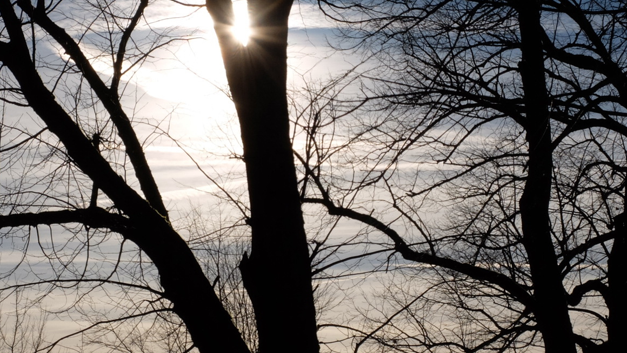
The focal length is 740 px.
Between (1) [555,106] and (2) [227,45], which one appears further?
(1) [555,106]

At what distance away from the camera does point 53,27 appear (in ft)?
18.3

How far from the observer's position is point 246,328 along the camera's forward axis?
1663 centimetres

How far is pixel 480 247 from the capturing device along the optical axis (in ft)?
18.1

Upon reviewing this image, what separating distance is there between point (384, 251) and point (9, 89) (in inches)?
133

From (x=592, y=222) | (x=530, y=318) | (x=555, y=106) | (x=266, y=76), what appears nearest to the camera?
(x=266, y=76)

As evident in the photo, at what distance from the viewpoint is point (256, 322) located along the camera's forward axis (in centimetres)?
405

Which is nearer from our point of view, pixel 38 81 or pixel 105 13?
pixel 38 81

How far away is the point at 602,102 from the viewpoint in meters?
6.22

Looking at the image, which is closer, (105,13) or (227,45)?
(227,45)

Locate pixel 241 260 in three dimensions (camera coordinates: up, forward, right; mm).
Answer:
(-459, 4057, -391)

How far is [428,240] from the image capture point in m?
6.50

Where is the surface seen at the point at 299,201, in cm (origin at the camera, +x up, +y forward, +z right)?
(-13, 405, -8)

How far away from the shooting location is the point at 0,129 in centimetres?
529

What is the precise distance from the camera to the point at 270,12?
161 inches

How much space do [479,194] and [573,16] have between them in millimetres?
1905

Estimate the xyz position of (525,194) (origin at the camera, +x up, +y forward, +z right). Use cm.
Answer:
(-16, 627, 180)

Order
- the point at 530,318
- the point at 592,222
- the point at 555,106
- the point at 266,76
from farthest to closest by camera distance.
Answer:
the point at 530,318, the point at 592,222, the point at 555,106, the point at 266,76

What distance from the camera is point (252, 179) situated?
13.2 ft

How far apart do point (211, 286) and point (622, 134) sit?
17.8 feet

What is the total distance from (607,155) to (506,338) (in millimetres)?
2785

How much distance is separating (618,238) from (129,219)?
11.5ft

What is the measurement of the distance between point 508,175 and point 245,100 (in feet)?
13.4
